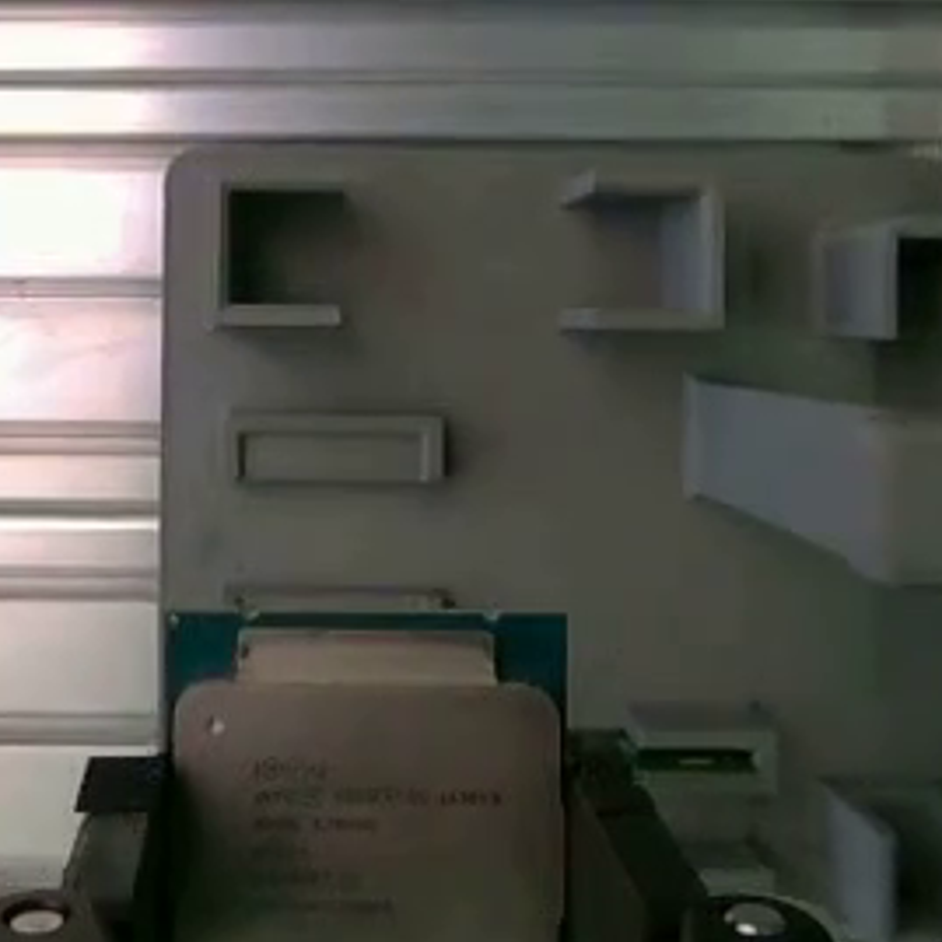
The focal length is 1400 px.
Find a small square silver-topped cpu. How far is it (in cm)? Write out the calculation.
Pixel: (369, 828)
Opposite edges: (180, 877), (562, 877)
Size in pixels = 562 - 180 = 382 px
True size ≈ 4.1 cm
Depth = focal length × true size / size in pixels = 1400 × 4.1 / 382 = 15.0 cm
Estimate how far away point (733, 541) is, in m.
0.376
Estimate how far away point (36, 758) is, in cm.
38.2
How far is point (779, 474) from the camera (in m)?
0.309
